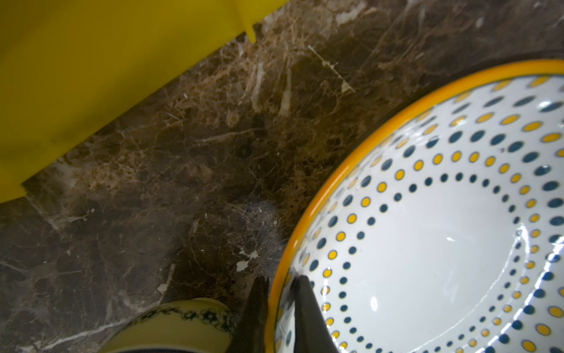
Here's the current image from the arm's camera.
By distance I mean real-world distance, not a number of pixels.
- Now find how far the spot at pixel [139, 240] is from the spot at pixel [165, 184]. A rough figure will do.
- around 46 millimeters
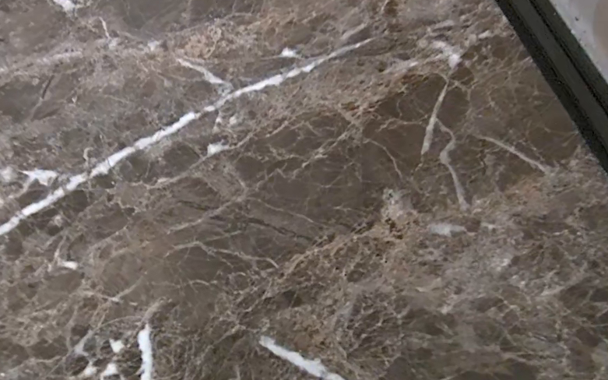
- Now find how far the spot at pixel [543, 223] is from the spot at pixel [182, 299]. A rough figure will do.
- around 171 millimeters
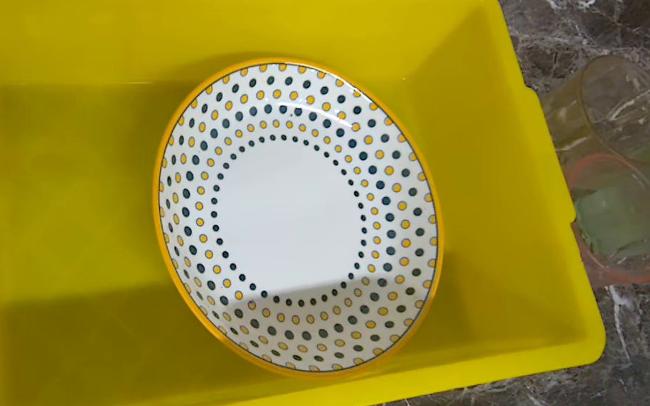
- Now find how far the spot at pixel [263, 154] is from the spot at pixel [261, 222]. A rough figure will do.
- around 48 millimeters
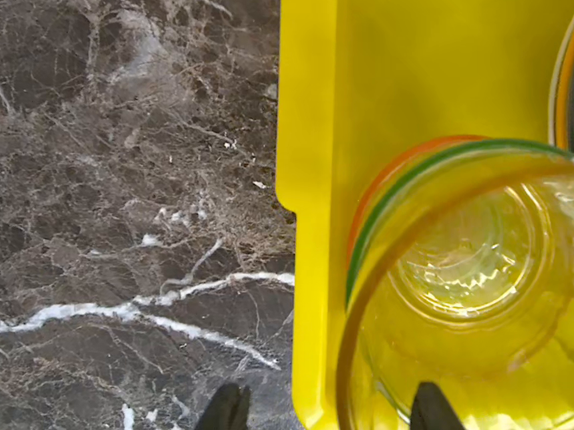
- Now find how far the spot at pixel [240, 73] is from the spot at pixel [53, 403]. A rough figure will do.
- around 208 millimeters
